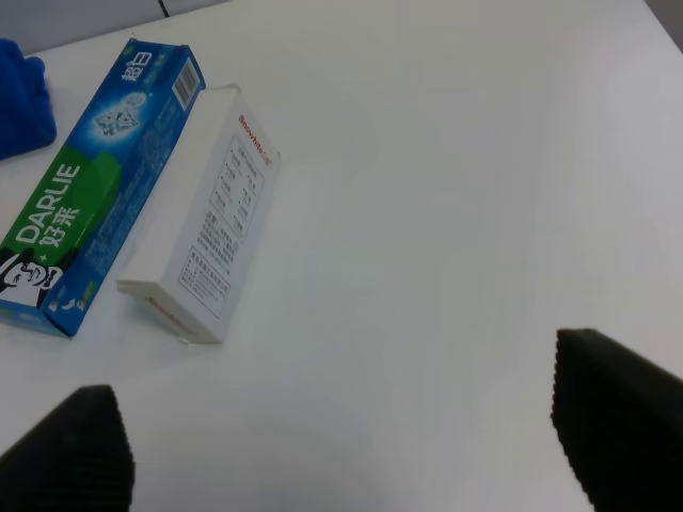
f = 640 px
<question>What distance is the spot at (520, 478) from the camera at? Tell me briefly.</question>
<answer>321 millimeters or so.</answer>
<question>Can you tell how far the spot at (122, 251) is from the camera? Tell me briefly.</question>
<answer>Approximately 459 millimeters.</answer>
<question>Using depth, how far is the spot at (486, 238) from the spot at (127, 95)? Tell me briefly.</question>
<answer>287 millimeters</answer>
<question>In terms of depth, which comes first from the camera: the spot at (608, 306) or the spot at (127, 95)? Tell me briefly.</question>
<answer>The spot at (608, 306), by the look of it.</answer>
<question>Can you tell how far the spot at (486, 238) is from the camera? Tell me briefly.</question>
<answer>Around 407 millimeters.</answer>
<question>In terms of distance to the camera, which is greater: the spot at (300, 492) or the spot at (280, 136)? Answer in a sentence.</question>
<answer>It would be the spot at (280, 136).</answer>
